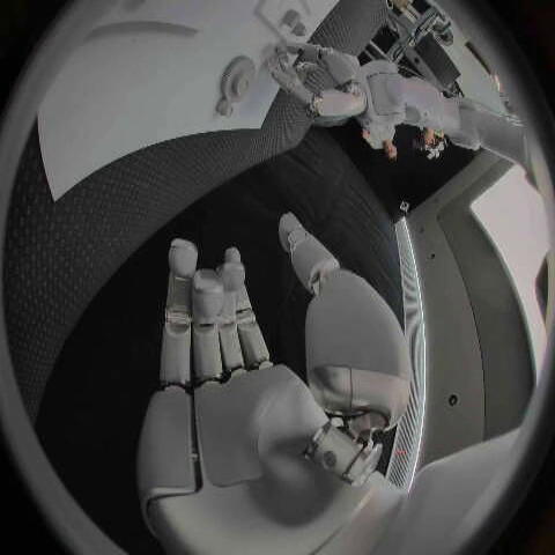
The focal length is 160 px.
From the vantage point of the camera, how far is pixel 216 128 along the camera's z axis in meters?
0.20

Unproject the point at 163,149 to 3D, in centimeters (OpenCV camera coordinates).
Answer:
(-14.7, -13.6, 15.0)

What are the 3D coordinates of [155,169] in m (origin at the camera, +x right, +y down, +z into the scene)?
(-0.164, -0.120, 0.160)

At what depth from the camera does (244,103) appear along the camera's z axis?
0.21 metres

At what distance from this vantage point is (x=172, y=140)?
6.03 inches

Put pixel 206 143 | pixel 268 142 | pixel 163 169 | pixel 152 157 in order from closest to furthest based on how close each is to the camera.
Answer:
pixel 152 157 → pixel 163 169 → pixel 206 143 → pixel 268 142

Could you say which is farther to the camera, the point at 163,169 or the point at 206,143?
the point at 206,143

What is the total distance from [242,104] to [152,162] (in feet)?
0.56

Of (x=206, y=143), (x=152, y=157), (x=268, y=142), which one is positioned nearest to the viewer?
(x=152, y=157)

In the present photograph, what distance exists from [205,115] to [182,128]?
0.04 m

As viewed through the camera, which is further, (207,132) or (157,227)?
(157,227)

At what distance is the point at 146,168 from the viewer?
0.473 ft

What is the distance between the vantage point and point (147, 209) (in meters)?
0.19

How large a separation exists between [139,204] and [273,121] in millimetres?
364

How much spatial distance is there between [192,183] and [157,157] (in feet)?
0.35

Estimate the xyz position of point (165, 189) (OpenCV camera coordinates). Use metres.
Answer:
(-0.176, -0.115, 0.203)

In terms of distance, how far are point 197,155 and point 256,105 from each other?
0.14 meters

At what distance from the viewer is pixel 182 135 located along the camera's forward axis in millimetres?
157

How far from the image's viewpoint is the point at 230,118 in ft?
0.69

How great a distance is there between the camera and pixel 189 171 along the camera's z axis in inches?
8.94

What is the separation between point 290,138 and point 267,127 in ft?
0.85

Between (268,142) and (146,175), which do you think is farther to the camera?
(268,142)

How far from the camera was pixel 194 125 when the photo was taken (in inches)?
6.40
